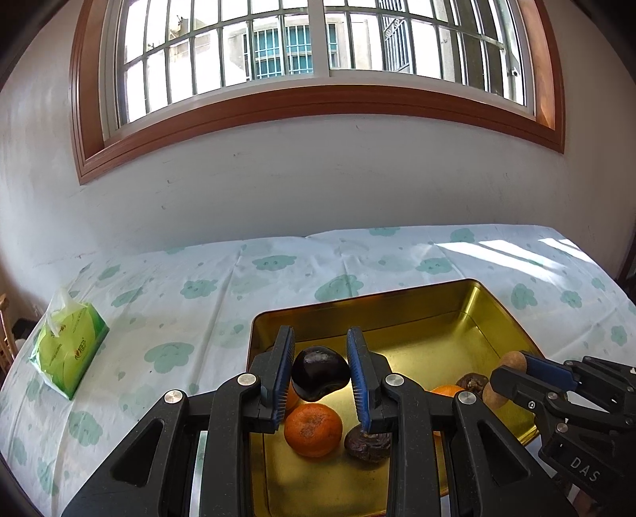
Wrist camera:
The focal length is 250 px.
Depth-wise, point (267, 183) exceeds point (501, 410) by 37 centimetres.
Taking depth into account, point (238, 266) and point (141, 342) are 19 centimetres apart.
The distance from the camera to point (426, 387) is 19 centimetres.
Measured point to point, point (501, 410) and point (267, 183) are 56 centimetres apart.
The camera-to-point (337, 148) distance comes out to 48 centimetres.
